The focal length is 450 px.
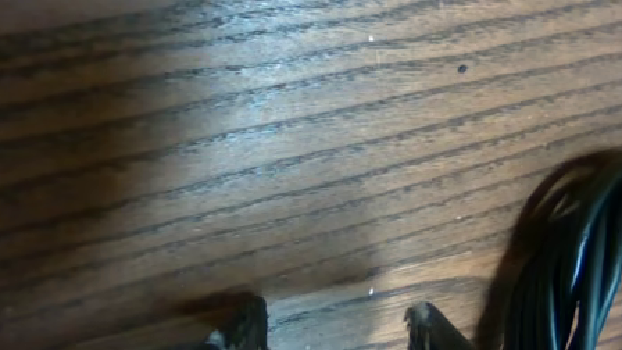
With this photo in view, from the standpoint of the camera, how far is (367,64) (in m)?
0.094

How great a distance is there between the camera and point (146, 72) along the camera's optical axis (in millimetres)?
81

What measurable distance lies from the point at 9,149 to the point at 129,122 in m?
0.019

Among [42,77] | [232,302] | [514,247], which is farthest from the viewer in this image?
[514,247]

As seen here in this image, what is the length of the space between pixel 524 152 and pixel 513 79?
20 millimetres

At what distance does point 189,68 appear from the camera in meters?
0.083

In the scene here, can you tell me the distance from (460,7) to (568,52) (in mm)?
38

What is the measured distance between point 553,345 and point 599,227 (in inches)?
1.24

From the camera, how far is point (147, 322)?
91mm

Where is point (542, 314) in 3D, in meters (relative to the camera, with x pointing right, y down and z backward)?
(0.057, 0.035, -0.109)

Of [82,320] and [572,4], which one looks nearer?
[82,320]

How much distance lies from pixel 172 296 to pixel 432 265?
62 mm

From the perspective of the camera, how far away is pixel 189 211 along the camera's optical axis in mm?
89

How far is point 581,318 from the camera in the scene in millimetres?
107

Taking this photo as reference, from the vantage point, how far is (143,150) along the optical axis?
0.083 metres

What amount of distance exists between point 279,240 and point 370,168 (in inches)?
0.99

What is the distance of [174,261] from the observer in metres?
0.090

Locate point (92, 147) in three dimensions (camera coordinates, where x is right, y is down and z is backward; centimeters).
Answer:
(-3.8, -0.5, -8.0)

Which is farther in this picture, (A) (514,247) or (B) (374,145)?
(A) (514,247)

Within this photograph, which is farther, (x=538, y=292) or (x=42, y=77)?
(x=538, y=292)

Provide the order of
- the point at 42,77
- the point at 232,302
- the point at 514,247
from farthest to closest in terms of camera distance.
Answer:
the point at 514,247 → the point at 232,302 → the point at 42,77

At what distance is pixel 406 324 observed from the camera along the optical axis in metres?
0.115

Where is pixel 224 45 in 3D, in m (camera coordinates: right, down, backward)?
(-0.016, -0.024, -0.084)
